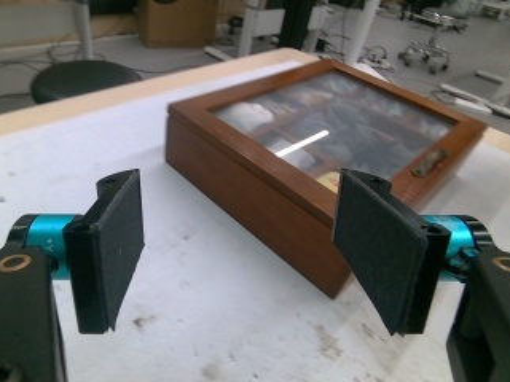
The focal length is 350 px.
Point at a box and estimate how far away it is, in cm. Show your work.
Location: (177, 21)
Edge pixels: (139, 23), (215, 23)
Apparent size = 215 − 139 = 76 px
Real size ≈ 55.1 cm
Distance from the camera = focal length × real size / apparent size = 350 × 55.1 / 76 = 253.8 cm
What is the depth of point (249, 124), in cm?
30.5
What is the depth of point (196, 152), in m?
0.290
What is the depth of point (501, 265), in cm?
6.7
